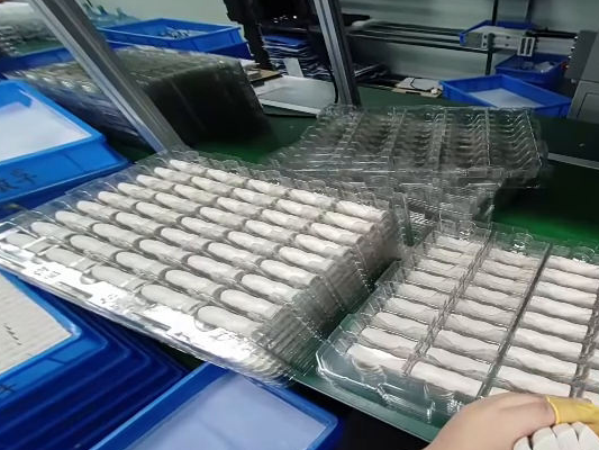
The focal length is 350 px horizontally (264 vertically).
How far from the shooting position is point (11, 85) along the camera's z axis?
4.318 ft

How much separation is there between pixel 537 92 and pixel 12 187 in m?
1.952

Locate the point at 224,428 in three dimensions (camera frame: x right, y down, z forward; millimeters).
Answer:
(-172, 591, 788)

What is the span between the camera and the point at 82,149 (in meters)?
0.956

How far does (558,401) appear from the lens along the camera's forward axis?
16.8 cm

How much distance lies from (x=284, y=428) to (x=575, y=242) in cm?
76.1

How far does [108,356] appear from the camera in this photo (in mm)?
969

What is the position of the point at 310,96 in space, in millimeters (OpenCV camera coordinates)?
(80, -650, 1644)

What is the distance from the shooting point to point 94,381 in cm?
96.6

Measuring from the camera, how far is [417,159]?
2.349ft

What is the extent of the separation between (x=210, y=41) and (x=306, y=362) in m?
1.989

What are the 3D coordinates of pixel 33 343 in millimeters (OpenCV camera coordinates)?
(-566, 374, 1023)

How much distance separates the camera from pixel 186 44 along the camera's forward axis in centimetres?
199.8

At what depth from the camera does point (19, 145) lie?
119.1cm

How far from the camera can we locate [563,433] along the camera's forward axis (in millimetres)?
143
